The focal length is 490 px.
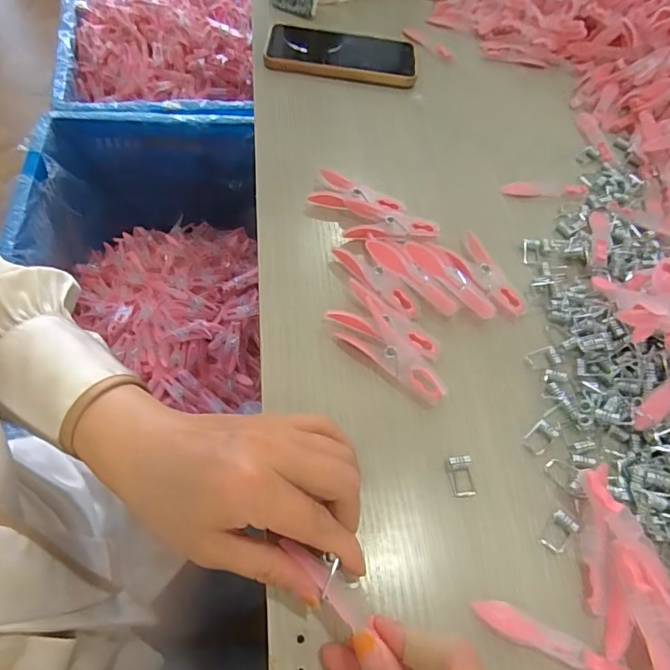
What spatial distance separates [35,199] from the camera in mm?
826

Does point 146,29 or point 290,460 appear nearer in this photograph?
point 290,460

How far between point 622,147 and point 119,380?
51.1 centimetres

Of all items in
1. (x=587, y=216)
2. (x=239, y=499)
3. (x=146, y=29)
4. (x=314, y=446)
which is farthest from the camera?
(x=146, y=29)

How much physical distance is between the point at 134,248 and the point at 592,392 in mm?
851

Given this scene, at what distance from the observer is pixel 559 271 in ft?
1.297

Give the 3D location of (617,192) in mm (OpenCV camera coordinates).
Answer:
(255, -129, 449)

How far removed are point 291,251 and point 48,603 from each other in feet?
0.905

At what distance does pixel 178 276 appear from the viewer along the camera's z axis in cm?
90.4

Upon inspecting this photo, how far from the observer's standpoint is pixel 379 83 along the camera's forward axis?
497 mm

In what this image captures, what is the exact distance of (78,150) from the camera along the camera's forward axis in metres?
0.939

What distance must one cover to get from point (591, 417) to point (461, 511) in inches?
4.22

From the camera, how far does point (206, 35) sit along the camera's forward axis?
1082 millimetres

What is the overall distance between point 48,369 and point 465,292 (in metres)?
0.274

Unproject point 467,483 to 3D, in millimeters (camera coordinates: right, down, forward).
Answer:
(79, 88, 297)

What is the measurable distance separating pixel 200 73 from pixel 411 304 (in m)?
0.941

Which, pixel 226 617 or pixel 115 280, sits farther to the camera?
pixel 115 280

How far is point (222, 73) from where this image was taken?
1.047 m

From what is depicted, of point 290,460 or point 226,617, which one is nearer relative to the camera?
point 290,460

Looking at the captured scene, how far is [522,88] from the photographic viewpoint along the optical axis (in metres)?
0.536

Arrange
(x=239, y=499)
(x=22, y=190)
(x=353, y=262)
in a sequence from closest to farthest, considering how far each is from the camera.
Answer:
(x=239, y=499) < (x=353, y=262) < (x=22, y=190)

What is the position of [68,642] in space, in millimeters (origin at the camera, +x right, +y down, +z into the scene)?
(-134, 154, 249)

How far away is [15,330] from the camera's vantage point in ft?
0.961
